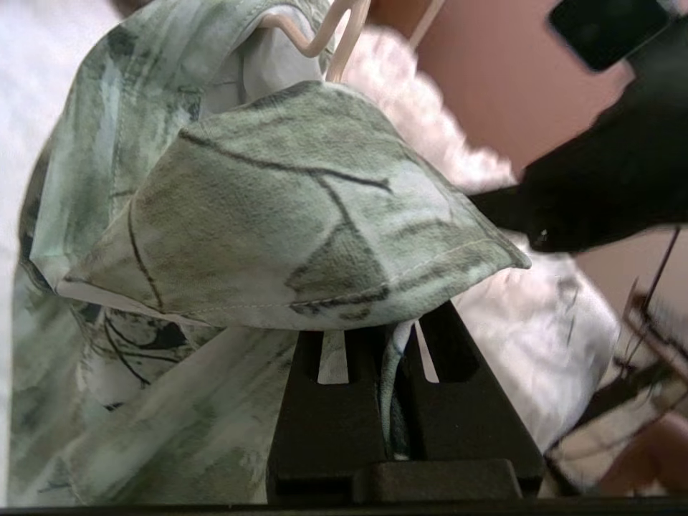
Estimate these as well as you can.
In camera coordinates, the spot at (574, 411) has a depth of 42.6 inches.
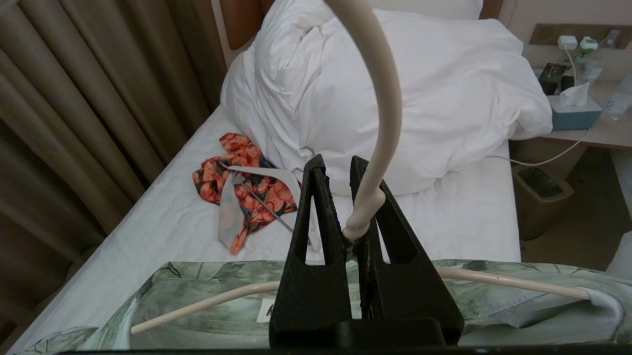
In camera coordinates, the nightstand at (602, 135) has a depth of 46.9 inches.
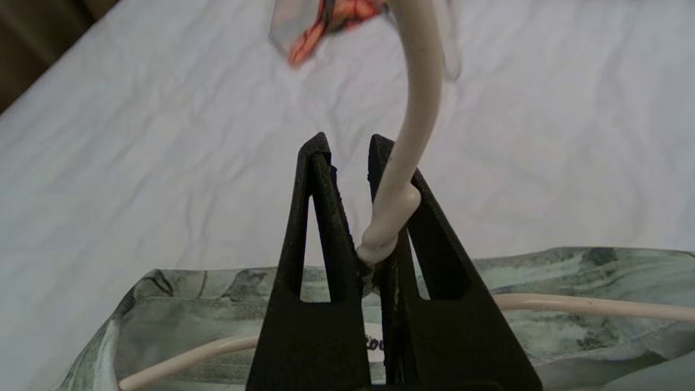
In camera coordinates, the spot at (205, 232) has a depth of 24.1 inches.
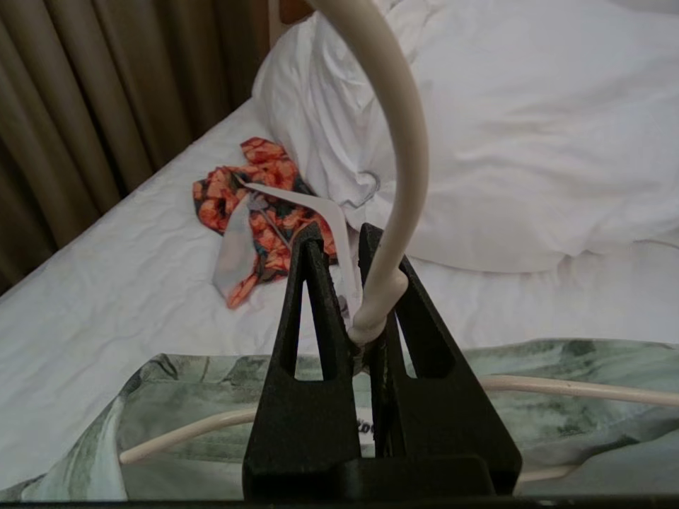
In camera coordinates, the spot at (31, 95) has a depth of 53.8 inches.
